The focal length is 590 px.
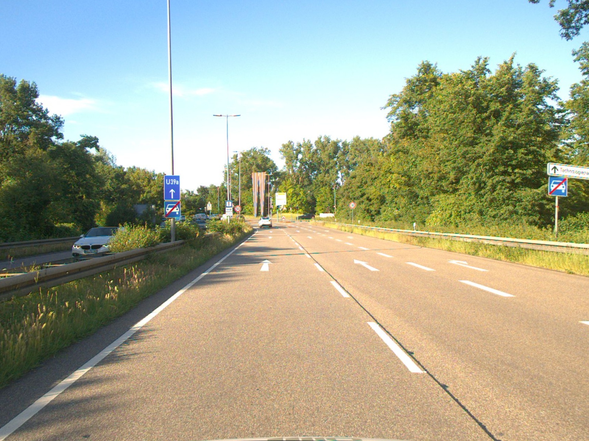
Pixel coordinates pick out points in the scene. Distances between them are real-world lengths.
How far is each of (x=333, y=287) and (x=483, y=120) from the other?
74.7 ft

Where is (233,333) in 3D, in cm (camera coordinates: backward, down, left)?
(-809, 147, 83)

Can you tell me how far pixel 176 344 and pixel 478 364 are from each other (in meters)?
3.63

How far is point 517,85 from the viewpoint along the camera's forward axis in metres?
33.5

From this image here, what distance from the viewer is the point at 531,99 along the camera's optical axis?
3254cm

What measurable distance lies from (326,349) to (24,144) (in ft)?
205

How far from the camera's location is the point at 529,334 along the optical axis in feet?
26.8

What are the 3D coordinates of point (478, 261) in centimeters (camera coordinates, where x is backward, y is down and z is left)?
(-2163, 142, -663)

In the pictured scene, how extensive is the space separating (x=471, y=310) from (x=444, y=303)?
37.5 inches

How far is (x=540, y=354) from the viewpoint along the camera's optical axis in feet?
22.7

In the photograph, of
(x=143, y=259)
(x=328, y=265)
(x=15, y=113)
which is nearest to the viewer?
(x=143, y=259)

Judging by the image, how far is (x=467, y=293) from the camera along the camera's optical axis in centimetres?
1254

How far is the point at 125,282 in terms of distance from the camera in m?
11.5

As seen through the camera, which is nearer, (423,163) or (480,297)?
(480,297)

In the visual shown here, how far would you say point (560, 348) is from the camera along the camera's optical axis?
7.27 m

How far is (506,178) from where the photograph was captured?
30.3 metres

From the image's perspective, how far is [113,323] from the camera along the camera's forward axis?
28.8ft

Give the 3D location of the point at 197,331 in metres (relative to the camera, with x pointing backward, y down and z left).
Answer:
(-8.22, 1.47, 1.35)

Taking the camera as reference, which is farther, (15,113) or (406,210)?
(15,113)

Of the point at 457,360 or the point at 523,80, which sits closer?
the point at 457,360

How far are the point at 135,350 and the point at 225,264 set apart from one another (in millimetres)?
13677

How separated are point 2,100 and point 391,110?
133ft

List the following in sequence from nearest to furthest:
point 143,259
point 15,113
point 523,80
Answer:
point 143,259 → point 523,80 → point 15,113
